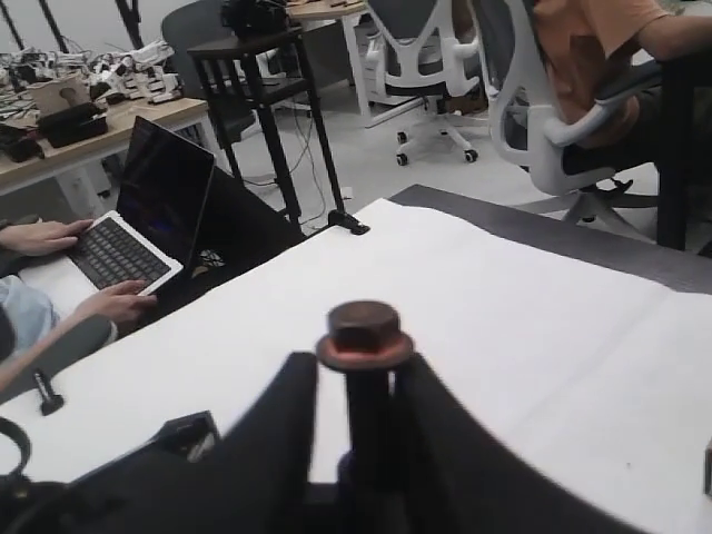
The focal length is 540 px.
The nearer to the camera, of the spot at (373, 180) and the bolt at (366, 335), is the bolt at (366, 335).
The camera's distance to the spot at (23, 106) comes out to seven feet.
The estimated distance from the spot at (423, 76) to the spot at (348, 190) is two feet.
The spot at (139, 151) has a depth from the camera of four feet.
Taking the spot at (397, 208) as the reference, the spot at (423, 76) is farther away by six feet.
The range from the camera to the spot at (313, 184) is nine feet.
